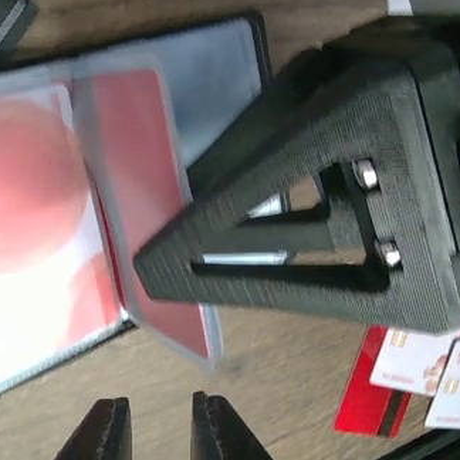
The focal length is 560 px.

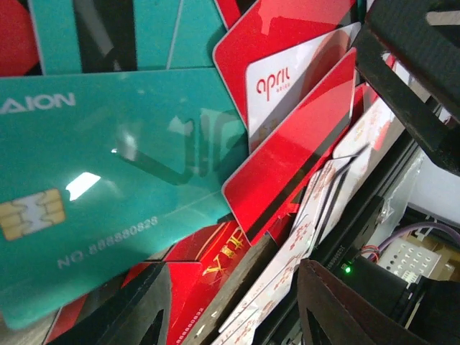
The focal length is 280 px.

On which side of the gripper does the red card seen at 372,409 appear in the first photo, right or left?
right

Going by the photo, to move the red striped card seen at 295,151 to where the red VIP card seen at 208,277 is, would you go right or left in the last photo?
left

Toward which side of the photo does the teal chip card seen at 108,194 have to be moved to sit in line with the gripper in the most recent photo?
right

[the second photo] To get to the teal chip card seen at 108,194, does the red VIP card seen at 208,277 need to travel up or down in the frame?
up

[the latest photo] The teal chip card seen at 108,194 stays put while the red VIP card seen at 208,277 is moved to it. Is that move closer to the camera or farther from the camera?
closer

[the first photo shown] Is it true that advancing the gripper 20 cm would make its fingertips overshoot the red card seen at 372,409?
Yep.

